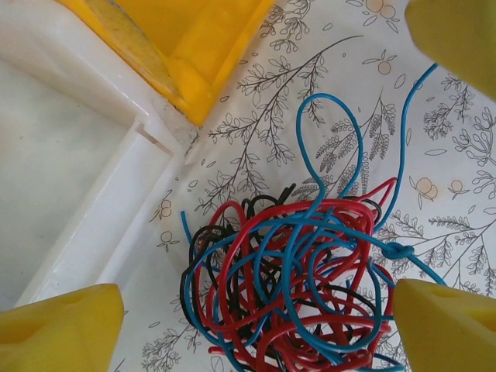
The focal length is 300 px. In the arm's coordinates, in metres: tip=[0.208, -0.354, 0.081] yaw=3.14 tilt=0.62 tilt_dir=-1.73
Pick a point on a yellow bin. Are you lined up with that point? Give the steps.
Yellow bin: pixel (184, 46)
Spot straight below the gripper: (250, 286)
Gap right in the image ≈ -0.025 m
Gap up in the image ≈ 0.093 m
Image right, in the arm's axes = (cos(yaw), sin(yaw)) = (cos(3.14), sin(3.14)) = (-1.000, 0.002)
Image up, in the arm's axes = (-sin(yaw), cos(yaw)) = (-0.002, -1.000)
Move = gap right × image right + gap up × image up = -0.025 × (-1.000, 0.002) + 0.093 × (-0.002, -1.000) = (0.025, -0.093) m
Goal = tip + move = (0.208, -0.354) + (0.025, -0.093) = (0.233, -0.447) m
Length of the move = √(0.025² + (-0.093)²) = 0.096 m
Lined up (within 0.02 m)? 0.096 ≥ 0.02, so no
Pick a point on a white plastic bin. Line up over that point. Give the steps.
White plastic bin: pixel (91, 154)
Spot straight below the gripper: (250, 286)
Gap right in the image ≈ -0.079 m
Gap up in the image ≈ 0.062 m
Image right, in the arm's axes = (cos(yaw), sin(yaw)) = (cos(3.14), sin(3.14)) = (-1.000, 0.002)
Image up, in the arm's axes = (-sin(yaw), cos(yaw)) = (-0.002, -1.000)
Move = gap right × image right + gap up × image up = -0.079 × (-1.000, 0.002) + 0.062 × (-0.002, -1.000) = (0.079, -0.062) m
Goal = tip + move = (0.208, -0.354) + (0.079, -0.062) = (0.287, -0.416) m
Length of the move = √(0.079² + (-0.062)²) = 0.100 m
Lined up to begin with (within 0.02 m)? 0.100 ≥ 0.02, so no
